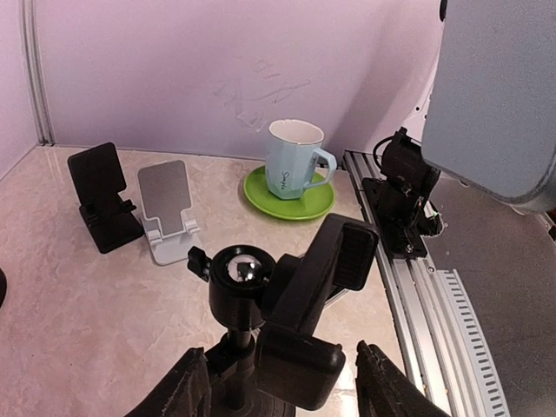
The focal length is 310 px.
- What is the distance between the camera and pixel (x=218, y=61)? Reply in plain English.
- The range from the camera to pixel (x=218, y=61) is 54 cm.
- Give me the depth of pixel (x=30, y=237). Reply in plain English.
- Pixel (x=30, y=237) lies at roughly 36 cm from the camera.
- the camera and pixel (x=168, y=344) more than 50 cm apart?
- No.
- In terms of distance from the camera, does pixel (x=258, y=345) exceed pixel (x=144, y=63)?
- No.
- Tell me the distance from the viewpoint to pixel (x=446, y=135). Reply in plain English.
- From the viewpoint of this photo, pixel (x=446, y=135) is 8 cm away.
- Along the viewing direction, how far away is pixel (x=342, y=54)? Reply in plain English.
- Pixel (x=342, y=54) sits 53 cm from the camera.
